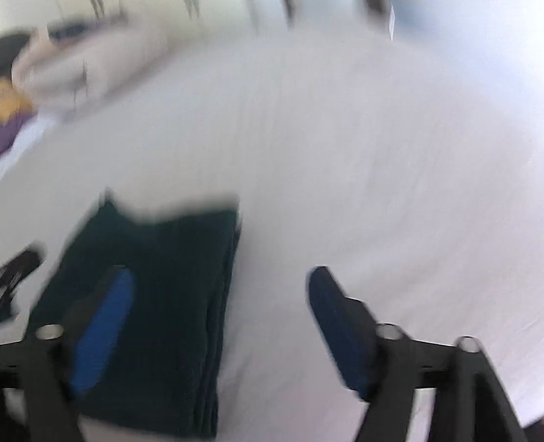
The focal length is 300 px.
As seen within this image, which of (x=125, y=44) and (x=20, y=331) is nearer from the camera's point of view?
(x=20, y=331)

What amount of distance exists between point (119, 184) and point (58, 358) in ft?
1.915

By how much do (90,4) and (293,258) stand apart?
122.62 inches

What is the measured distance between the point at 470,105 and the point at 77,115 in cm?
159.4

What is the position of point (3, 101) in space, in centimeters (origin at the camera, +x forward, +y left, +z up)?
(108.7, 147.9, 64.8)

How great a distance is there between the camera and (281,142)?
53.9 centimetres

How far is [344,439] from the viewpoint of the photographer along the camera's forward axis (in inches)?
7.65

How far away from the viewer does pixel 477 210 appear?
12.44 inches

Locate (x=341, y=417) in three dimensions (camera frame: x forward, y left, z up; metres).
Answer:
(0.209, -0.064, -0.163)

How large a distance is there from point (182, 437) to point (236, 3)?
9.530 feet

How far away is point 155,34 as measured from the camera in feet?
4.828

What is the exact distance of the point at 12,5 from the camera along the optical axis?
1357mm

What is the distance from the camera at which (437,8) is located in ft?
4.207

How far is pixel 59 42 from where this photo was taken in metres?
1.030

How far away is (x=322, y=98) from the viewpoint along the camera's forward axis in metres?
0.631

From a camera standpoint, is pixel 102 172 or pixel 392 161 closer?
pixel 392 161

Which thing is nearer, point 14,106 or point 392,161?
point 392,161

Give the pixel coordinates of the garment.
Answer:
(168, 307)
